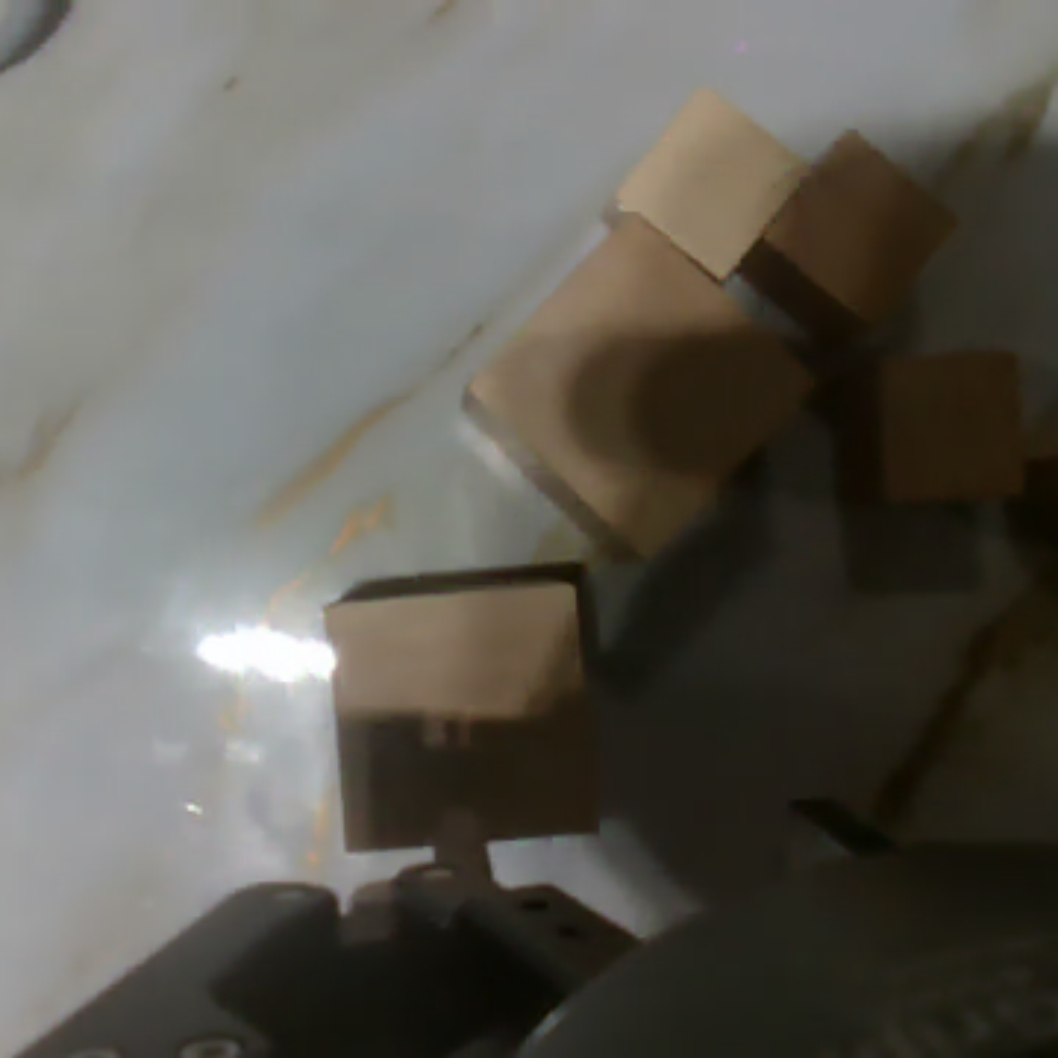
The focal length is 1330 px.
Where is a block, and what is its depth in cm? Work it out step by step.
Location: (718, 174)
Endpoints: (659, 145), (768, 224)
Span in the image = √((768 − 659)² + (224 − 145)²) = 135 px
Actual span ≈ 2.8 cm
Distance from the camera = focal length × actual span ÷ span in the image = 1330 × 2.8 ÷ 135 = 27.6 cm
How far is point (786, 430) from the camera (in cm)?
30.8
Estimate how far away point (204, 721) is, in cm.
30.7
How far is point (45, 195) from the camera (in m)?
0.311
